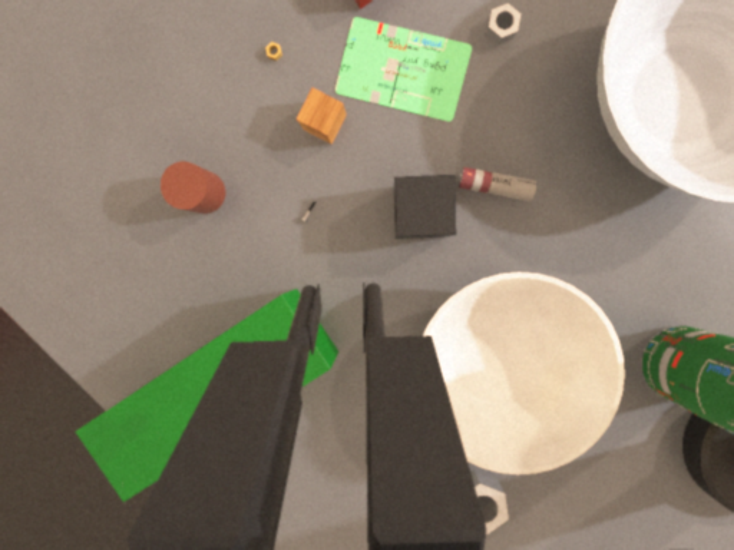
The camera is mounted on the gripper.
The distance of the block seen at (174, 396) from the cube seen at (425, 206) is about 8 inches.
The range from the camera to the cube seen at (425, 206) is 10 inches.
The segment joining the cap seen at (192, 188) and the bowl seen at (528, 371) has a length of 10 inches.
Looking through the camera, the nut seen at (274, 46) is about 11 inches away.
